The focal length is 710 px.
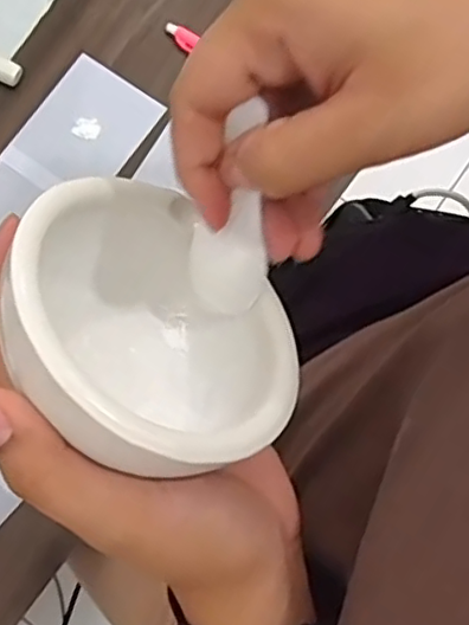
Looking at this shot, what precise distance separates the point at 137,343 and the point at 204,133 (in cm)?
8.0

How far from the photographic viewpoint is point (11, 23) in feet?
1.822

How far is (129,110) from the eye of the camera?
54.7cm

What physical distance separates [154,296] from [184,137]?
0.233 feet

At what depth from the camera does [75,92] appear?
545mm

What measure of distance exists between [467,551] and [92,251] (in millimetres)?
148

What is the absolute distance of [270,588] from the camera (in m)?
0.226

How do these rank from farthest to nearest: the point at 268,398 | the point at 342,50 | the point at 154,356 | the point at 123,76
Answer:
the point at 123,76, the point at 154,356, the point at 268,398, the point at 342,50

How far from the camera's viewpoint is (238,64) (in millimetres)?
191

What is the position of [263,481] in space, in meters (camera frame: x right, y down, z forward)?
(0.009, 0.056, 0.244)

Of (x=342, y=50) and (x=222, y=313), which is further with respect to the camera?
(x=222, y=313)

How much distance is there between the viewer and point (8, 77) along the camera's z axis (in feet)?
1.746

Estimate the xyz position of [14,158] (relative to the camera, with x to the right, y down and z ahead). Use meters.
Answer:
(-0.171, -0.120, 0.533)

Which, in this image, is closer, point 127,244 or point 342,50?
point 342,50

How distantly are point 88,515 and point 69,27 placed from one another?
1.542 feet

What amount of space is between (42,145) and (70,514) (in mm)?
406

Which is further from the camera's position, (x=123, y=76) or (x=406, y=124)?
(x=123, y=76)

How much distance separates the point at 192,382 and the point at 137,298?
36mm

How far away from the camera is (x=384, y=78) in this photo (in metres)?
0.181

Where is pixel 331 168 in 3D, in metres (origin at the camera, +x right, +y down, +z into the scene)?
(0.025, -0.038, 0.190)

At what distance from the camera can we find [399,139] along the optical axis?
0.619 ft

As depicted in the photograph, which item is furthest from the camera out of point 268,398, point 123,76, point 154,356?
point 123,76

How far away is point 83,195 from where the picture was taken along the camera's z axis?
0.716 ft
